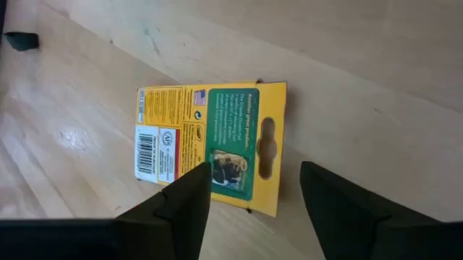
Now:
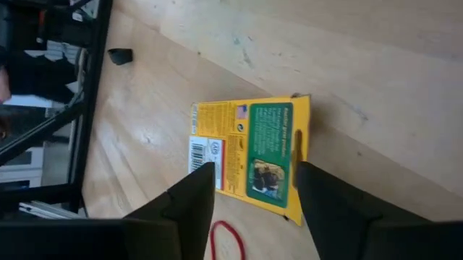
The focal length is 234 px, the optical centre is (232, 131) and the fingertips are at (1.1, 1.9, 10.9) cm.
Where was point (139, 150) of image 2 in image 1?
[51, 146]
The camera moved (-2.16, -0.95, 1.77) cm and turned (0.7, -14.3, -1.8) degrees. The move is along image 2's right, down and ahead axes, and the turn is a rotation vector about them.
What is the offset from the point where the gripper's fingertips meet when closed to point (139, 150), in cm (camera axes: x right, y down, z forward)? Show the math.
Same point in image 1: (51, 146)
Lens distortion: small
Corrected for the turn = (51, 146) rotated by (-0.7, 14.3, 1.8) degrees = (130, 143)
Shift in x = 130 - 139 = -9 px, too small to triangulate
Depth by eye ≈ 31.6 cm
Right of the camera = (x - centre x) * depth / focal length = (139 - 232) * 31.6 / 234 = -12.6 cm
Down from the camera = (y - centre y) * depth / focal length = (150 - 131) * 31.6 / 234 = 2.6 cm
Offset = (right, down, depth) - fingertips = (-12.6, 2.6, 31.6) - (1.1, 1.9, 10.9) = (-13.7, 0.7, 20.7) cm
Would closing now pinch that exact spot? no
